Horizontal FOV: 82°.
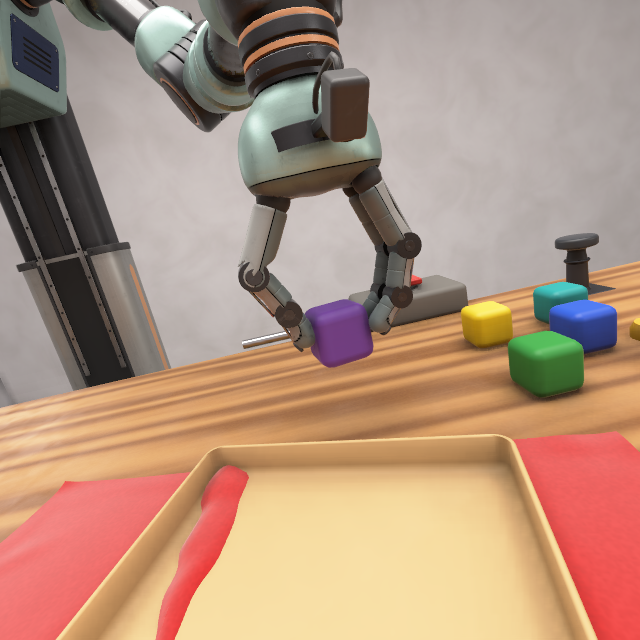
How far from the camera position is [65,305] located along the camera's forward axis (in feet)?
2.581

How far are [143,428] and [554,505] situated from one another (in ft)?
1.177

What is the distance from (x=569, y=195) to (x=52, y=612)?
355.1 cm

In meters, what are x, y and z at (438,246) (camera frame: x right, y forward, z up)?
(0.924, 2.875, 0.573)

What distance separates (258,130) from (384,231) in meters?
0.097

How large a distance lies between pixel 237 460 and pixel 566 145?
343.8 centimetres

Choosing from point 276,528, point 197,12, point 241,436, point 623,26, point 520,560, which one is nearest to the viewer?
point 520,560

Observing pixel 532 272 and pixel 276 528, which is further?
pixel 532 272

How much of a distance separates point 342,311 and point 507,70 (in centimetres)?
320.9

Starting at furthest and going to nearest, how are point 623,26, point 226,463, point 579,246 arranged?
point 623,26
point 579,246
point 226,463

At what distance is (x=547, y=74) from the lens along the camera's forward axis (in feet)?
8.617

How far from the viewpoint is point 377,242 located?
26.5cm

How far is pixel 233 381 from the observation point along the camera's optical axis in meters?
0.452

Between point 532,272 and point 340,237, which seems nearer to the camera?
point 340,237

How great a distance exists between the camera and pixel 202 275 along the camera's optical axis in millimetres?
2796

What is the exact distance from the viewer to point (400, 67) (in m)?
2.546

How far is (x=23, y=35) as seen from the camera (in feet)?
1.807

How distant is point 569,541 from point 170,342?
302.7 centimetres

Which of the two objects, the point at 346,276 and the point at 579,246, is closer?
the point at 579,246

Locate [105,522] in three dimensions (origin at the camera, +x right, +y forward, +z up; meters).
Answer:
(-0.147, 0.252, -0.139)

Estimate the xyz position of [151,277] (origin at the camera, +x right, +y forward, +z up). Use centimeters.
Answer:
(-126.7, 277.1, 32.0)

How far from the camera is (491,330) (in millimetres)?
378

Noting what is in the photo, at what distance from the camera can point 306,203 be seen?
2.722 m
